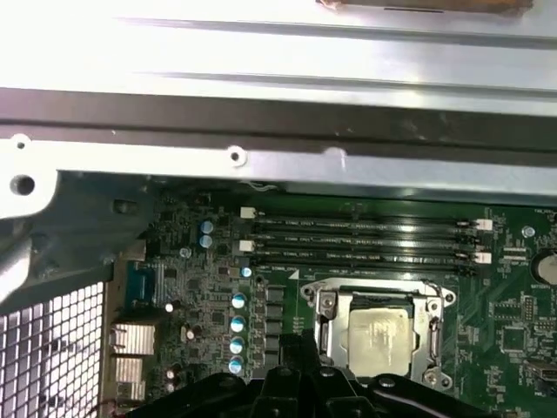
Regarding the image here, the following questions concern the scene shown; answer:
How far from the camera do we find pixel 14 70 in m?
0.25

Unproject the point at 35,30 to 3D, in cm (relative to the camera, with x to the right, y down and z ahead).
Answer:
(-17.6, -13.3, 24.9)

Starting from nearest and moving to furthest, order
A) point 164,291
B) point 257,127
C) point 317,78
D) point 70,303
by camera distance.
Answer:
point 257,127 → point 70,303 → point 164,291 → point 317,78

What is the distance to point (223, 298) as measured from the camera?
0.23 metres

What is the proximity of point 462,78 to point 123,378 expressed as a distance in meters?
0.31

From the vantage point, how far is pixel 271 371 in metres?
0.11

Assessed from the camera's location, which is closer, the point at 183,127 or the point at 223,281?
the point at 183,127

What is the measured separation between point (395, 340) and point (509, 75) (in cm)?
21.2

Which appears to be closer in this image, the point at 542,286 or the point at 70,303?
the point at 70,303

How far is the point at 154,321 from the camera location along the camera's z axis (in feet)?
0.67

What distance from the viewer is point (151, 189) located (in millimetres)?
174

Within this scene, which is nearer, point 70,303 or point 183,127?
point 183,127

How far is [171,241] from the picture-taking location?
0.744 ft

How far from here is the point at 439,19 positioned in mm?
254

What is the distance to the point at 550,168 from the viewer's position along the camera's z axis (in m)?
0.08

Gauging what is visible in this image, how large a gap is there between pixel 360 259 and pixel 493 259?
3.55 inches

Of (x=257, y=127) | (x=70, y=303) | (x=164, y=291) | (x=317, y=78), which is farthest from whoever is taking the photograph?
(x=317, y=78)

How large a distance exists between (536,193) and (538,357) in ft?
0.69

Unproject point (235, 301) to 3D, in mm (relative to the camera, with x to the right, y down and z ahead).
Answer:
(-26, 56, 218)

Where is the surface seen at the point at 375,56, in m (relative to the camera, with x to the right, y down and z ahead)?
(0.073, -0.116, 0.255)

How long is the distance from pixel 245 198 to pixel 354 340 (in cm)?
11.4

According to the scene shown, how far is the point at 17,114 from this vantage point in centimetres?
7.9
